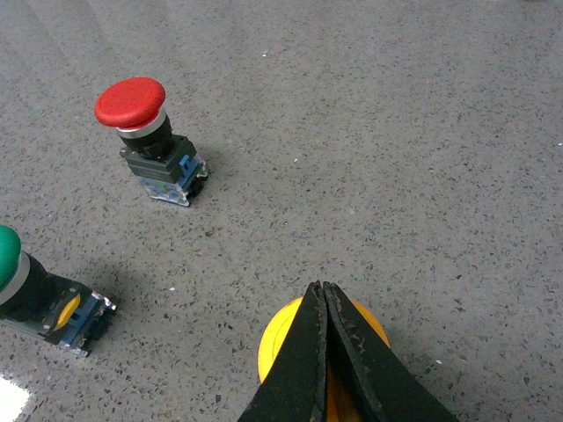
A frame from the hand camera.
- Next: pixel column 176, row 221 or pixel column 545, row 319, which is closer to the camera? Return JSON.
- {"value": "pixel column 545, row 319"}
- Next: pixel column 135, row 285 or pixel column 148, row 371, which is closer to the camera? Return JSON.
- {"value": "pixel column 148, row 371"}
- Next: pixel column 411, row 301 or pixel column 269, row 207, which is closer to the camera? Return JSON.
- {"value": "pixel column 411, row 301"}
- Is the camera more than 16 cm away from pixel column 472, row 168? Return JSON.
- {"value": true}
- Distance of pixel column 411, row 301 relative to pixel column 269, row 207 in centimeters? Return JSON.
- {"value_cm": 10.4}
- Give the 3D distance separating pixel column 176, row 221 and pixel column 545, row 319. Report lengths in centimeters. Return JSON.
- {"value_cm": 21.5}
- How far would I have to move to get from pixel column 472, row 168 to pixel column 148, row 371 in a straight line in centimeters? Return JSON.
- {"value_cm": 23.0}
